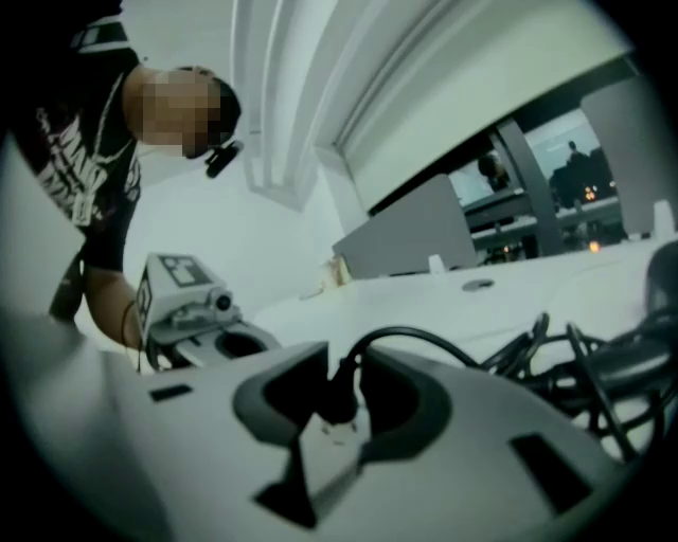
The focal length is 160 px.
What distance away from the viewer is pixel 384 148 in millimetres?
754

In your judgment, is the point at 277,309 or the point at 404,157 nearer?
the point at 404,157

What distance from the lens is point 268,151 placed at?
1145 millimetres

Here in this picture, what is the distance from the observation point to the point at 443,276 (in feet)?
1.289

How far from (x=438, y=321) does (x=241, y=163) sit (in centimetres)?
238.6

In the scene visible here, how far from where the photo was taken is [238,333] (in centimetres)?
14.2

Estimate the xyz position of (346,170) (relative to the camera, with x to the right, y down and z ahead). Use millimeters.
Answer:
(32, -720, 1091)

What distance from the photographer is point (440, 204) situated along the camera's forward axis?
359 mm

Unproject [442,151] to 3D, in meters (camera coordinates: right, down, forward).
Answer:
(0.409, -0.472, 0.507)

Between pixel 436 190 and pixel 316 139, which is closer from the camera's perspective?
pixel 436 190

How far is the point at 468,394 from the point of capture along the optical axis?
0.040m

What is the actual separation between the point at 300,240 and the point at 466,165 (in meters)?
1.561

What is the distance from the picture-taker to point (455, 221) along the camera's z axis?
34.0 cm

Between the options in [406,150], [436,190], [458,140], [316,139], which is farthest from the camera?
[316,139]

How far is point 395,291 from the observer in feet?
1.433

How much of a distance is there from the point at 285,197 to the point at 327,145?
87.0 centimetres

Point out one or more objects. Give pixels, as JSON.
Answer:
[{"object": "white power strip", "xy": [329, 437]}, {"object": "black plug", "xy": [339, 394]}, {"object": "cable", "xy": [444, 345]}]

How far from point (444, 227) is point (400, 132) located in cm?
61.4
